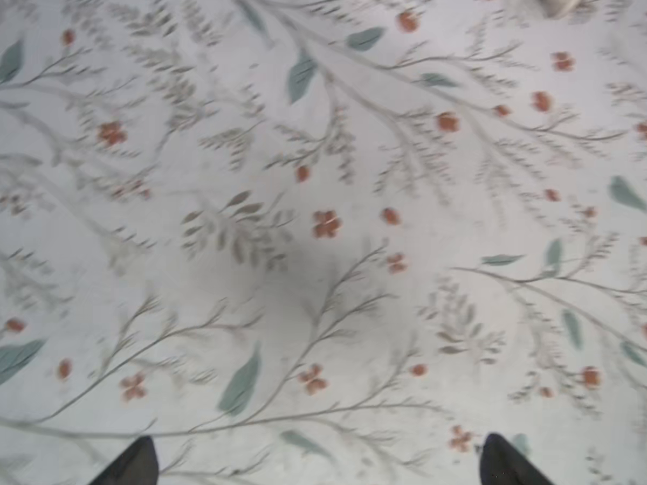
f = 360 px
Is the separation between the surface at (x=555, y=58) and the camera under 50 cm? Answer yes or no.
yes
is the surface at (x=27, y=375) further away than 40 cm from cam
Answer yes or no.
no
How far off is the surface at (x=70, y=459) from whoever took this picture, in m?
0.162
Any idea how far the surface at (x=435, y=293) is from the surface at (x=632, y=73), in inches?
9.0
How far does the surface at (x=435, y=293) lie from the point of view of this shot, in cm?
20.8
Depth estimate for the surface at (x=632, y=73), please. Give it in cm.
27.5
